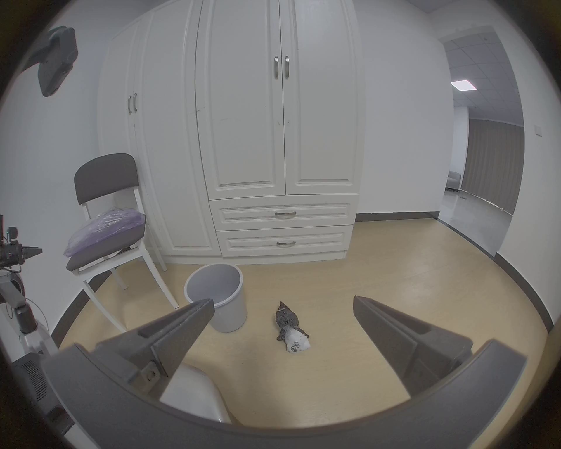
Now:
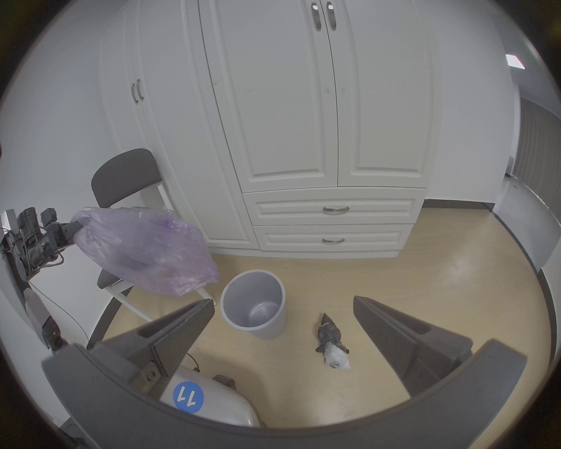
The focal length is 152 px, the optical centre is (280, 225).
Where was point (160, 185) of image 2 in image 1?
[137, 189]
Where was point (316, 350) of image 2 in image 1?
[277, 339]
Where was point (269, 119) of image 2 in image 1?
[235, 142]
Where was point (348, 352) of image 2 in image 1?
[307, 336]
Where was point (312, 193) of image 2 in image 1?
[266, 200]
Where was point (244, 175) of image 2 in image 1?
[211, 184]
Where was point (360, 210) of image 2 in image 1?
[305, 214]
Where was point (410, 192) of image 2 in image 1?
[345, 197]
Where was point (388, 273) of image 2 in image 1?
[338, 270]
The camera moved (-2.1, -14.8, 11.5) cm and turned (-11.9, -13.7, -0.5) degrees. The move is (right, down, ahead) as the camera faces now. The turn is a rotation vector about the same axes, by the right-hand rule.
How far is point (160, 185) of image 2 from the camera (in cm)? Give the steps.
In image 1: (137, 189)
Lens distortion: too large to triangulate
Depth by eye: about 63.5 cm
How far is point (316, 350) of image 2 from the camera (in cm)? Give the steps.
In image 1: (277, 339)
Lens distortion: too large to triangulate
Depth by eye: about 48.0 cm
